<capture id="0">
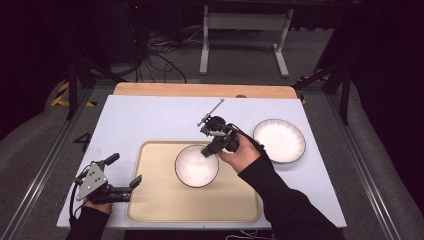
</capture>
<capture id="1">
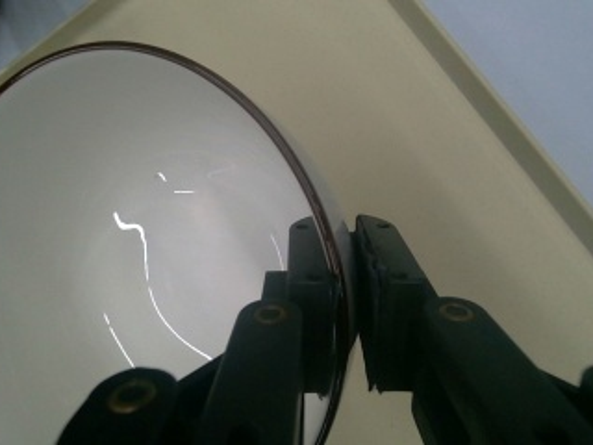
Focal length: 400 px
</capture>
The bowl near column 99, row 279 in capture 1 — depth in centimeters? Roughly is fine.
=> 14
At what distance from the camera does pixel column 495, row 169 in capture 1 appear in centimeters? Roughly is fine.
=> 20
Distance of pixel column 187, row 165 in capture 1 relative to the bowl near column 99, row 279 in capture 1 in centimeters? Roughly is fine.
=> 5
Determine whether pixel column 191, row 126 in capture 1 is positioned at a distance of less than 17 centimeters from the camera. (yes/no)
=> Yes
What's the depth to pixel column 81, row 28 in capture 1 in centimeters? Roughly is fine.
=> 25
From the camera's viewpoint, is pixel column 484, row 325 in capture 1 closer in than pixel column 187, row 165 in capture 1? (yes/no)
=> Yes
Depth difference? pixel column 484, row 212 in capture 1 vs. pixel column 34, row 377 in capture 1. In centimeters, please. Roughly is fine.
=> 6
